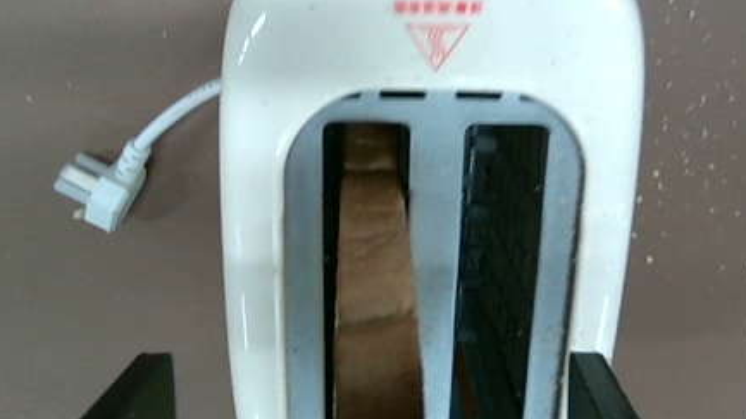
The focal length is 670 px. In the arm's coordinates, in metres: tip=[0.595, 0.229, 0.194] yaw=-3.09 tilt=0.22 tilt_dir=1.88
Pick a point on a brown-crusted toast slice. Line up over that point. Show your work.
Brown-crusted toast slice: pixel (376, 333)
Spot straight below the gripper: (373, 366)
Offset right in the image ~ 0.001 m
Offset up in the image ~ 0.017 m
Image right, in the arm's axes = (cos(yaw), sin(yaw)) = (cos(-3.09), sin(-3.09)) = (-0.999, -0.052)
Image up, in the arm's axes = (-sin(yaw), cos(yaw)) = (0.052, -0.999)
Move = offset right * image right + offset up * image up = 0.001 * (-0.999, -0.052) + 0.017 * (0.052, -0.999) = (0.000, -0.017) m
Target = tip + move = (0.595, 0.229) + (0.000, -0.017) = (0.595, 0.212) m
Distance to move = sqrt(0.000**2 + (-0.017)**2) = 0.017 m
Lined up already (within 0.02 m)? 0.017 < 0.02, so yes
